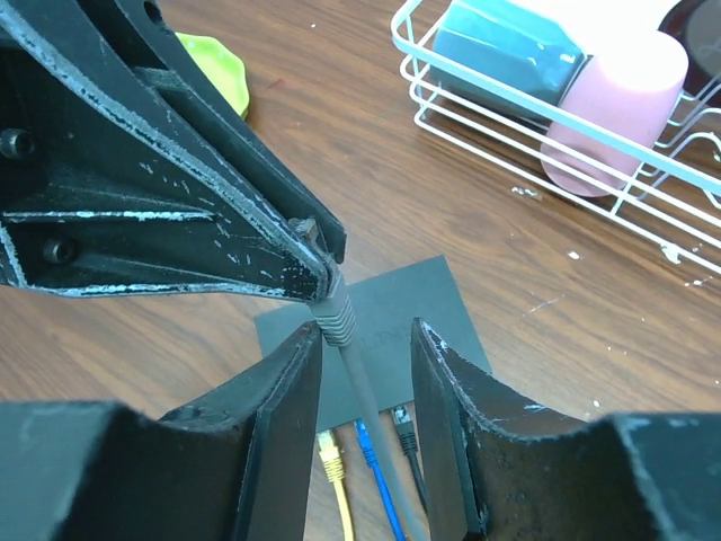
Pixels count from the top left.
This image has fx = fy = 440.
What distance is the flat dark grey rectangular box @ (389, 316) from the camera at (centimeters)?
33.9 cm
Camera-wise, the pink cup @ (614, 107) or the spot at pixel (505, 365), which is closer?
the pink cup @ (614, 107)
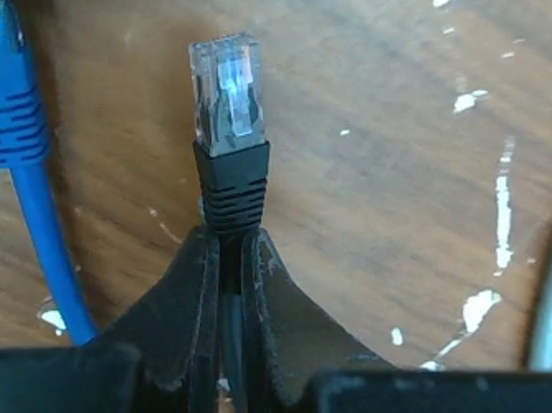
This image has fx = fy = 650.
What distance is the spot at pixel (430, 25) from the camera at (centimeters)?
14.3 cm
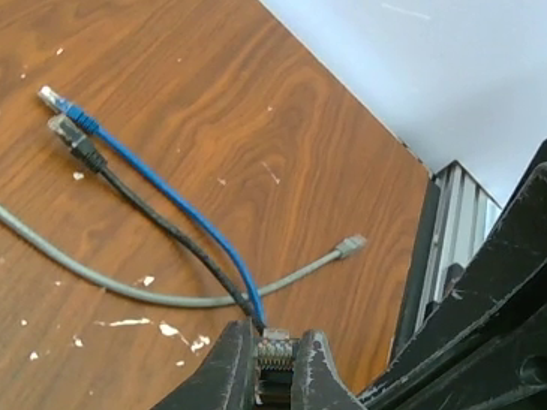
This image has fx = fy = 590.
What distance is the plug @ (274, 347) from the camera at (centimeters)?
12.2 cm
